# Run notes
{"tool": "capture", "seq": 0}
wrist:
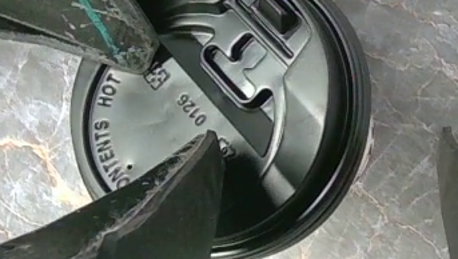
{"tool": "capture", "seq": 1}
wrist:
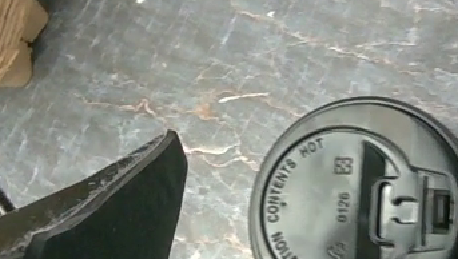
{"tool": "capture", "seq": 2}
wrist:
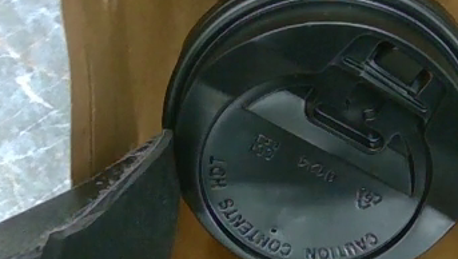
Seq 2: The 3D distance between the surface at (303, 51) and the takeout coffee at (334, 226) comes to 0.049 metres.
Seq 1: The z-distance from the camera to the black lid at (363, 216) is 0.203 metres.
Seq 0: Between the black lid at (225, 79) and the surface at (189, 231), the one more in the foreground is the surface at (189, 231).
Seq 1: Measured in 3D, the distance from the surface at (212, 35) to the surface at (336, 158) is 0.206 metres.
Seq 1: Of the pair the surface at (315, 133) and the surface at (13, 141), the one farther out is the surface at (13, 141).
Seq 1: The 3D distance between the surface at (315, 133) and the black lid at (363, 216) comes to 0.038 metres.
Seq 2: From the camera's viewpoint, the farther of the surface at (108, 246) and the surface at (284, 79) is the surface at (284, 79).
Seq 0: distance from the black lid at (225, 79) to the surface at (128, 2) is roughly 0.033 metres
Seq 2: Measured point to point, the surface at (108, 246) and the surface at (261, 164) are 0.054 metres apart.
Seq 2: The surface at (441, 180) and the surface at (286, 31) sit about 0.055 metres from each other.
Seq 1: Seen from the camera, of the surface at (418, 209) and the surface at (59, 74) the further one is the surface at (59, 74).
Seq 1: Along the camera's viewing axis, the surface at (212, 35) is 0.399 metres out.
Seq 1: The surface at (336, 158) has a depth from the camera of 0.214 metres.
